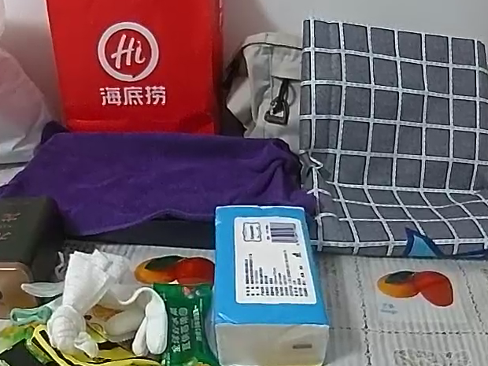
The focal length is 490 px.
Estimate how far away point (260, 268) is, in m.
0.407
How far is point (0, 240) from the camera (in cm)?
43.3
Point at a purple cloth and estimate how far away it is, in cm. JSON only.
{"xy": [109, 182], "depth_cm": 62.7}
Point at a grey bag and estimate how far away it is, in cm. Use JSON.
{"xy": [266, 68], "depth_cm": 63.5}
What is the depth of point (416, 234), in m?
0.496
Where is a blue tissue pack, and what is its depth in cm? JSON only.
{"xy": [271, 320], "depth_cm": 36.1}
